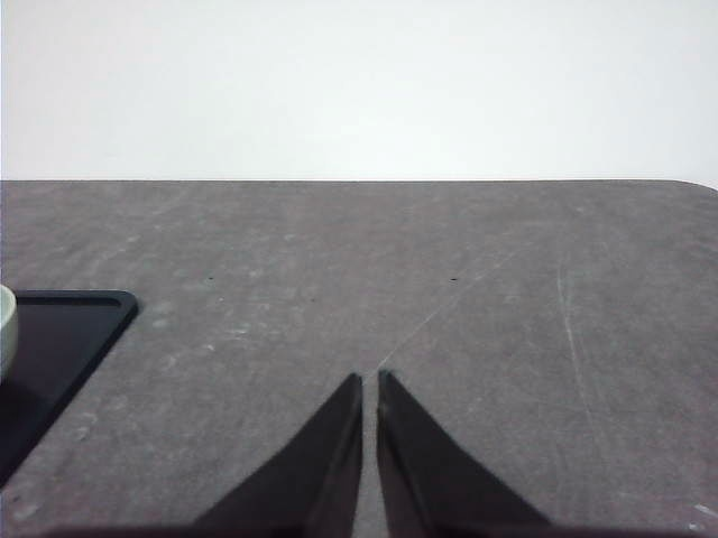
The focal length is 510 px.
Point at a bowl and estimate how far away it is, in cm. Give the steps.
Position in the image: (6, 332)
Endpoints: (8, 288), (8, 368)
Span in pixels = 368 - 288 = 80 px
Physical span ≈ 5.0 cm
Depth = focal length · physical span / span in pixels = 510 · 5.0 / 80 = 31.9 cm
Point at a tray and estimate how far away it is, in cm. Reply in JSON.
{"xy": [62, 336], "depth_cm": 38.5}
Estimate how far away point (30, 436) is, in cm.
29.5
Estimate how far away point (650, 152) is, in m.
0.71
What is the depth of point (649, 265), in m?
0.50
